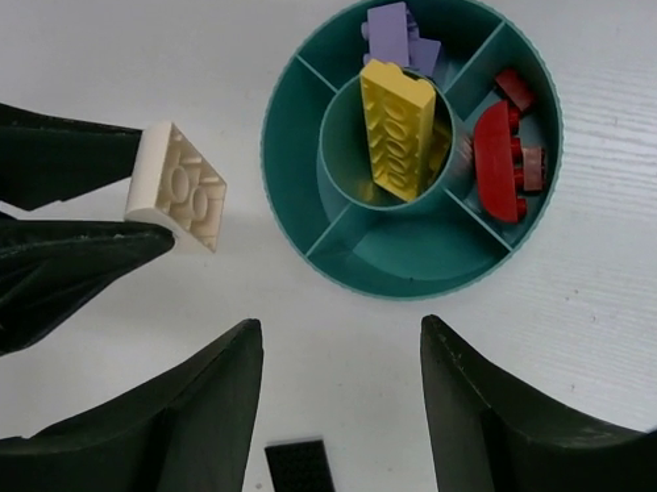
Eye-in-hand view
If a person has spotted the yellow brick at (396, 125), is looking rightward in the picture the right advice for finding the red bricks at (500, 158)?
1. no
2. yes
2. yes
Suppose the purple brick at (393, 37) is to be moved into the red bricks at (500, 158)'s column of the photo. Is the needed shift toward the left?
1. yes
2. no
2. no
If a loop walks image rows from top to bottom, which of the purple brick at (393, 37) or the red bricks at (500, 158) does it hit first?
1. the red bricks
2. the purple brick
2. the purple brick
